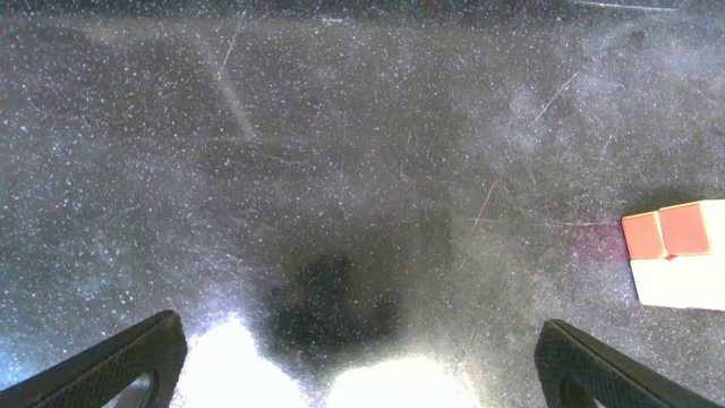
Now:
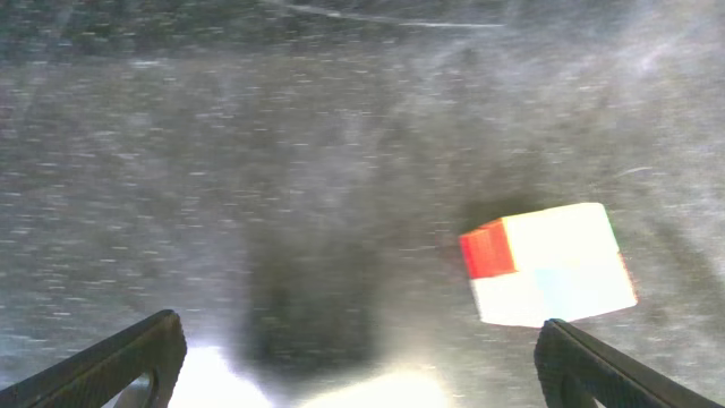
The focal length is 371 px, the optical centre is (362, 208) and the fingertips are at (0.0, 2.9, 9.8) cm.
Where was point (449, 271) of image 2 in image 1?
[603, 248]
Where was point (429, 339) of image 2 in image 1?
[581, 310]
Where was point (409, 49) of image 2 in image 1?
[577, 28]
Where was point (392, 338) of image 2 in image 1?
[545, 303]
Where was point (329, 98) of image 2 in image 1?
[498, 69]
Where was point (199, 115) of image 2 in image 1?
[378, 73]
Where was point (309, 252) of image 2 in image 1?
[476, 213]
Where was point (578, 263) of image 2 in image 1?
out of view
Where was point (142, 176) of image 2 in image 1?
[326, 125]
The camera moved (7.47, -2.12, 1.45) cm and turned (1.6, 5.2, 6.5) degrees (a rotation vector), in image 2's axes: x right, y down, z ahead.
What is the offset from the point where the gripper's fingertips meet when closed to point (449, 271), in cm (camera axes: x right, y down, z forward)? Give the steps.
Match in image 1: (603, 248)
Lens distortion: small
Without the rotation = (603, 248) rotated by (-1.6, -5.2, -6.5) degrees = (562, 232)
Shift in x = 562 − 449 = 113 px
Pixels from centre = 562 − 362 = 200 px
Depth = (focal length × move right − pixels from centre × move ahead) / shift = (371 × 7.47 − 200 × 1.45) / 113 = (2771.37 − 290) / 113 = 2481.37 / 113 = 22.0 cm
Right of the camera = (x − centre x) × depth / focal length = (449 − 362) × 22.0 / 371 = 5.2 cm
Down from the camera = (y − centre y) × depth / focal length = (271 − 208) × 22.0 / 371 = 3.7 cm
Offset = (right, down, depth) − fingertips = (5.2, 3.7, 22.0) − (0.0, 2.9, 9.8) = (5.2, 0.8, 12.2) cm
Would the fingertips close on that exact spot? no
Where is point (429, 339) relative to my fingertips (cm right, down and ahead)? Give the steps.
Match in image 1: (581, 310)
Lens distortion: small
Without the rotation = (581, 310) rotated by (-1.6, -5.2, -6.5) degrees = (549, 293)
Shift in x = 549 − 429 = 120 px
Pixels from centre = 549 − 362 = 187 px
Depth = (focal length × move right − pixels from centre × move ahead) / shift = (371 × 7.47 − 187 × 1.45) / 120 = (2771.37 − 271.15) / 120 = 2500.22 / 120 = 20.8 cm
Right of the camera = (x − centre x) × depth / focal length = (429 − 362) × 20.8 / 371 = 3.8 cm
Down from the camera = (y − centre y) × depth / focal length = (339 − 208) × 20.8 / 371 = 7.3 cm
Offset = (right, down, depth) − fingertips = (3.8, 7.3, 20.8) − (0.0, 2.9, 9.8) = (3.8, 4.4, 11.0) cm
Would the fingertips close on that exact spot? no
